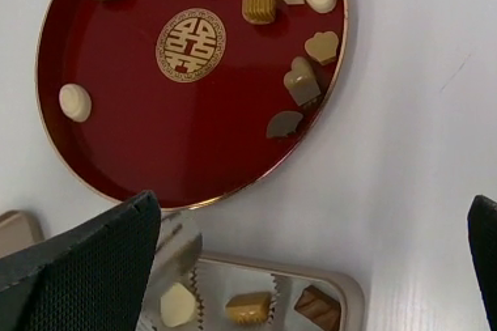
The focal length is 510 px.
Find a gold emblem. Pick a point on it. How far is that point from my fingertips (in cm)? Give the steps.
Where the fingertips would meet: at (311, 206), depth ≈ 14.9 cm
Gold emblem: at (192, 39), depth ≈ 46.0 cm
Forward = object depth - fingertip depth = 46.0 - 14.9 = 31.1 cm
Right of the fingertips ≈ -11.2 cm
Down from the fingertips ≈ -11.2 cm
Straight-line distance = √(forward² + right² + down²) = √(31.1² + (-11.2)² + (-11.2)²) = 34.9 cm
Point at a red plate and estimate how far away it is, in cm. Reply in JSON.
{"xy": [190, 141], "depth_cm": 43.9}
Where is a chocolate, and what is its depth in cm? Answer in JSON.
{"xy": [323, 309], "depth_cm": 36.9}
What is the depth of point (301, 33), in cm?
42.9
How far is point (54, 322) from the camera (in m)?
0.091
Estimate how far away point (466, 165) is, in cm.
37.7
